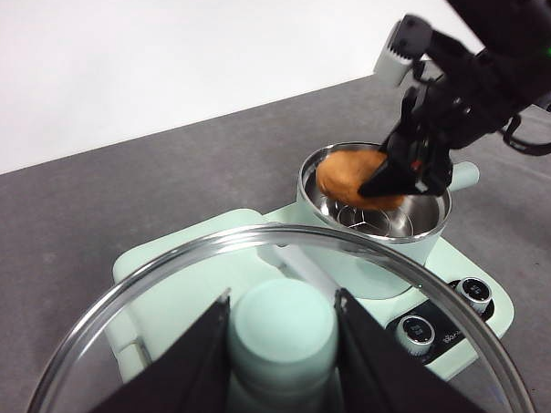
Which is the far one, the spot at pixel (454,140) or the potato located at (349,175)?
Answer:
The potato located at (349,175) sits farther back.
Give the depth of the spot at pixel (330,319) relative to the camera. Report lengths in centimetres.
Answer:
Depth: 10.6 centimetres.
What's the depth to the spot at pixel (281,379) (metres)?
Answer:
It's roughly 0.098 metres from the lens.
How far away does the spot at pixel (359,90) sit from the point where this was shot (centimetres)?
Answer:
It's 89.5 centimetres away.
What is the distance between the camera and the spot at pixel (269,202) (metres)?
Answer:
I'd say 0.608 metres.
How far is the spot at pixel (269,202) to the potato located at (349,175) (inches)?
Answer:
Best guess: 8.0 inches.
